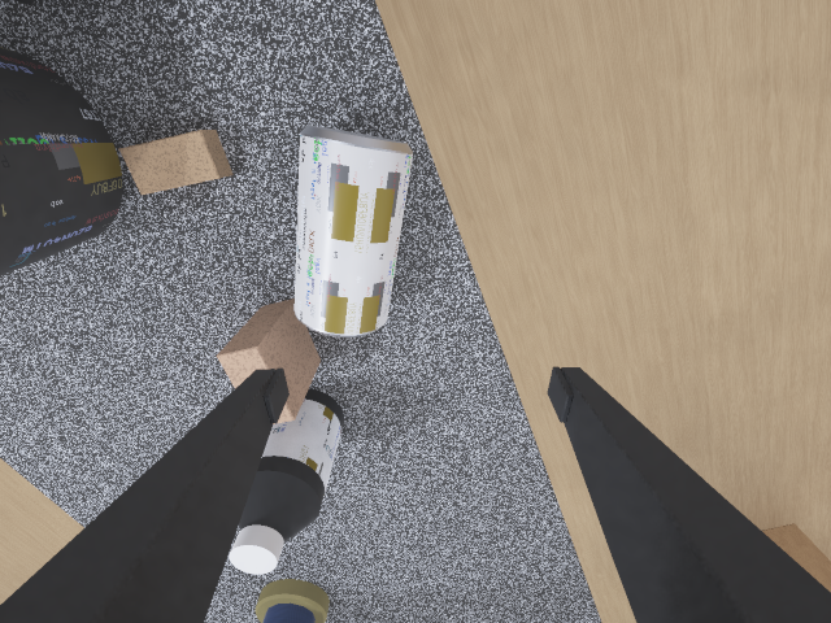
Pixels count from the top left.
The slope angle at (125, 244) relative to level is 0°.
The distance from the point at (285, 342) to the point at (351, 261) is 0.09 metres.
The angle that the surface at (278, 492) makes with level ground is 53°.
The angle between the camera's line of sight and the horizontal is 65°.
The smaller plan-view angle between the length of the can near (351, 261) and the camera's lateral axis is 80°.
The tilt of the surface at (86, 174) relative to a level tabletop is 87°.
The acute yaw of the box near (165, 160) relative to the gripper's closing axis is 11°.
